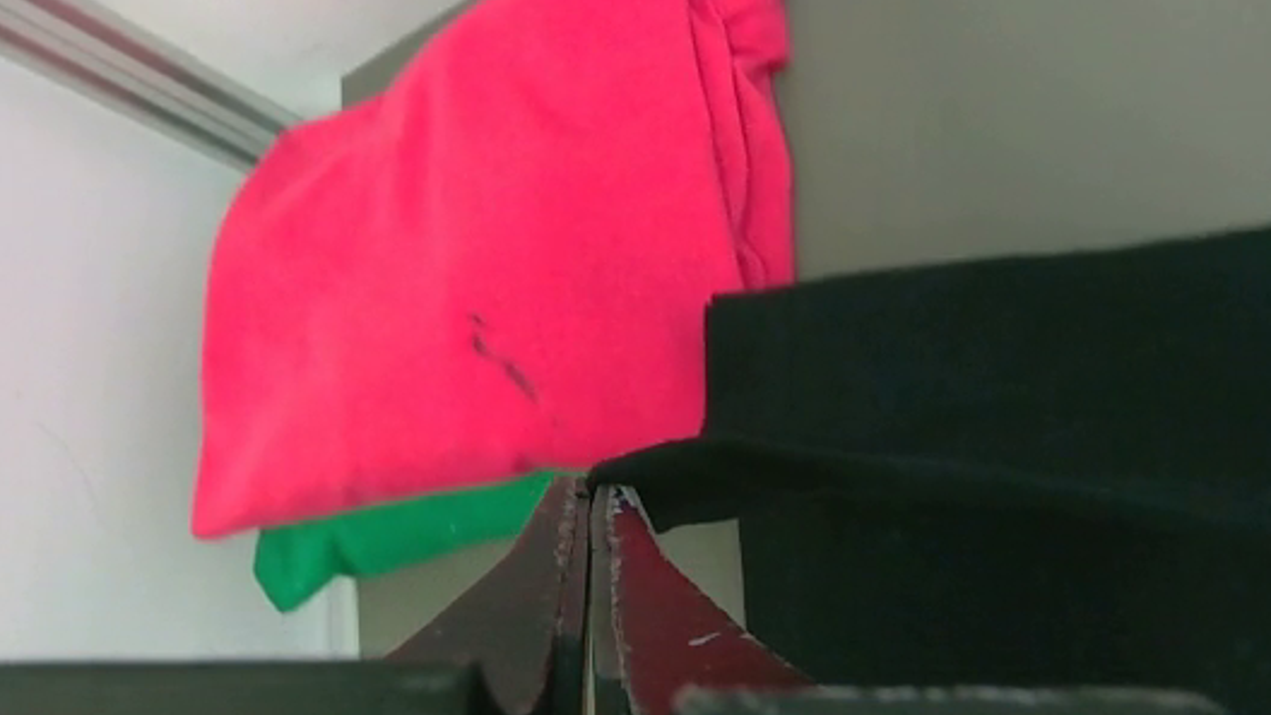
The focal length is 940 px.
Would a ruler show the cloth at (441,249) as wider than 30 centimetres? No.
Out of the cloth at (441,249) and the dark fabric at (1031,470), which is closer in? The dark fabric.
